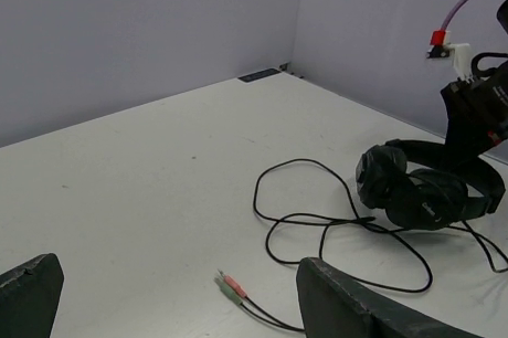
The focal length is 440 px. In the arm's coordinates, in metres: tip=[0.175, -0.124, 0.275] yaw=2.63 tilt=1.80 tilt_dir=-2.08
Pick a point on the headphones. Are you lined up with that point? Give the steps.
Headphones: pixel (425, 199)
Where the gripper would land if it went straight down: below the image
Error right in the image ≈ 0.272 m
Error up in the image ≈ 0.300 m
Image right, in the arm's axes = (cos(yaw), sin(yaw)) = (cos(2.63), sin(2.63)) = (-0.872, 0.490)
Image up, in the arm's axes = (-sin(yaw), cos(yaw)) = (-0.490, -0.872)
Move = error right × image right + error up × image up = 0.272 × (-0.872, 0.490) + 0.300 × (-0.490, -0.872) = (-0.384, -0.128) m
Goal = tip + move = (0.175, -0.124) + (-0.384, -0.128) = (-0.209, -0.252) m
Length of the move = √((-0.384)² + (-0.128)²) = 0.405 m
Lined up (within 0.02 m)? 0.405 ≥ 0.02, so no
